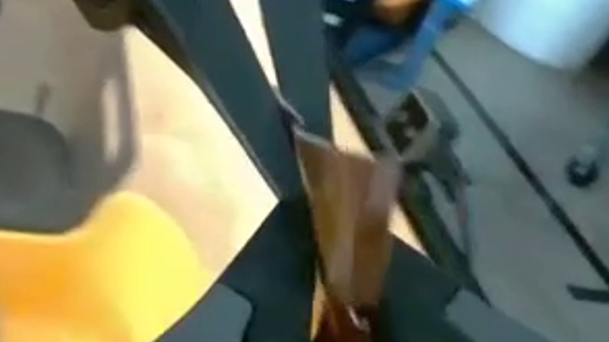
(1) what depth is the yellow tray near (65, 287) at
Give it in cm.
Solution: 27.3 cm.
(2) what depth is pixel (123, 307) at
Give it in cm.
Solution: 27.0 cm.
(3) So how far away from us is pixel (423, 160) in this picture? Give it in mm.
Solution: 493 mm.
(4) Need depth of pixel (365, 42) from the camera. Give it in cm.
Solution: 137.2 cm.
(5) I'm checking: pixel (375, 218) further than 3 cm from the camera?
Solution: Yes.
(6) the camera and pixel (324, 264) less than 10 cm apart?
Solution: Yes.
